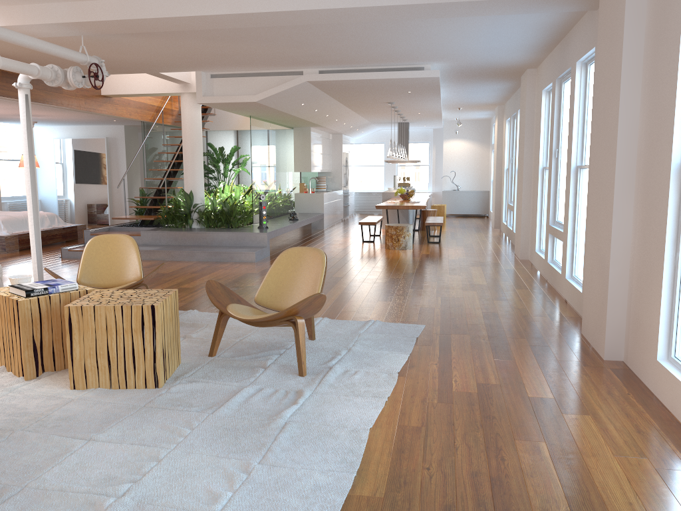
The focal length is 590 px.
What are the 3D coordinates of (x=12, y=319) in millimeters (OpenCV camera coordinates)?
(-2065, 405, 3719)

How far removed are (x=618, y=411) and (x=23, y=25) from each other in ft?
18.8

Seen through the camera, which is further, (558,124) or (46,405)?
(558,124)

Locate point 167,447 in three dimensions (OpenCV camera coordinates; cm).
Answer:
(-81, 90, 277)

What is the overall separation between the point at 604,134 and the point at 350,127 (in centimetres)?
1085

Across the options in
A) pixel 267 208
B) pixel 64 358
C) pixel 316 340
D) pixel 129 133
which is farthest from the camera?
pixel 129 133

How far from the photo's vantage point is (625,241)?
12.9 feet

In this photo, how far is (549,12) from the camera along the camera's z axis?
5.01 m

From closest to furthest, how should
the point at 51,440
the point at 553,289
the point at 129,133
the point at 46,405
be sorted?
the point at 51,440 → the point at 46,405 → the point at 553,289 → the point at 129,133

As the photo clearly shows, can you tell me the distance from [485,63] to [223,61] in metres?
3.45

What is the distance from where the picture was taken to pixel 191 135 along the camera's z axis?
31.8 feet

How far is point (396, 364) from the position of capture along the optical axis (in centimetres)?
397

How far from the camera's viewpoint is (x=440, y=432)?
2950 mm

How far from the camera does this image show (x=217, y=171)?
1336cm

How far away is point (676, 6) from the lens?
3.23 metres

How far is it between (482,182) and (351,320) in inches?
501

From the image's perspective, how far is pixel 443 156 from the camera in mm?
17056

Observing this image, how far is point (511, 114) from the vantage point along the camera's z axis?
1143 centimetres

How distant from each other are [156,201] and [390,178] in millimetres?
8686

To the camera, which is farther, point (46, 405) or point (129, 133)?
point (129, 133)

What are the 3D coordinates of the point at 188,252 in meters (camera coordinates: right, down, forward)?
(-2.23, -0.04, 8.66)

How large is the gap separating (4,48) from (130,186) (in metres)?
6.99
